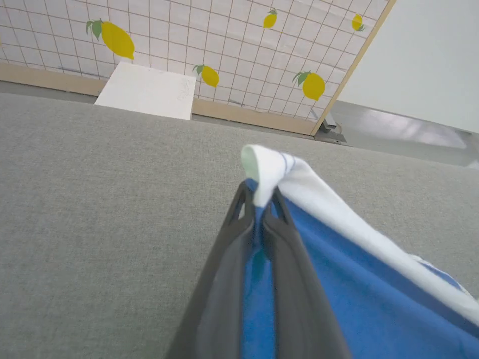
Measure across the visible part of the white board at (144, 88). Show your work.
Physical size ≈ 21.8 cm
Edges: (107, 82), (193, 98)
Apparent size = √((193 - 107)² + (98 - 82)²) = 87 px
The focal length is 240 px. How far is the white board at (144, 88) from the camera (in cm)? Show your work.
Depth = focal length · physical size / apparent size = 240 · 21.8 / 87 = 60.1 cm
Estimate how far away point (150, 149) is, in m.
0.242
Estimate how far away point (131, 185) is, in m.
0.206
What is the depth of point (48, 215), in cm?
17.3
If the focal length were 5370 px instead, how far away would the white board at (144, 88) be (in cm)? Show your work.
Depth = focal length · physical size / apparent size = 5370 · 21.8 / 87 = 1345.6 cm
